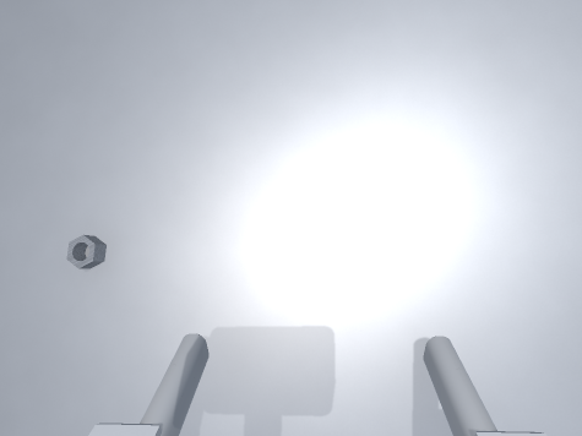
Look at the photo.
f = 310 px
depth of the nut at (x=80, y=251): 17.7 cm
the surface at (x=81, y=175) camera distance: 18.8 cm
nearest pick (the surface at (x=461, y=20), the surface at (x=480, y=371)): the surface at (x=480, y=371)
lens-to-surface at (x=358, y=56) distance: 16.9 cm
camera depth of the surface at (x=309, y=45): 17.5 cm
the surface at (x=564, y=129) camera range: 14.5 cm
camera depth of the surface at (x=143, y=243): 17.5 cm
